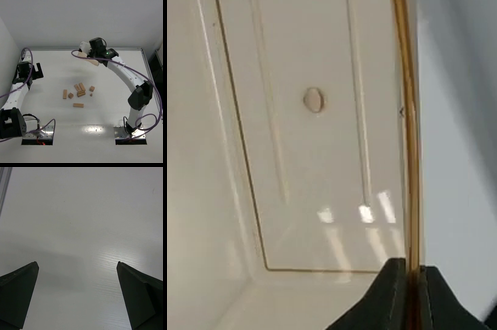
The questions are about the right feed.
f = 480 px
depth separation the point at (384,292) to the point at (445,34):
42 cm
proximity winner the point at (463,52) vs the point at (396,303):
the point at (396,303)
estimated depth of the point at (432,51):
52 cm
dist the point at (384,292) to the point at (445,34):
47 cm
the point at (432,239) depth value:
56 cm
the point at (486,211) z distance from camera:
62 cm
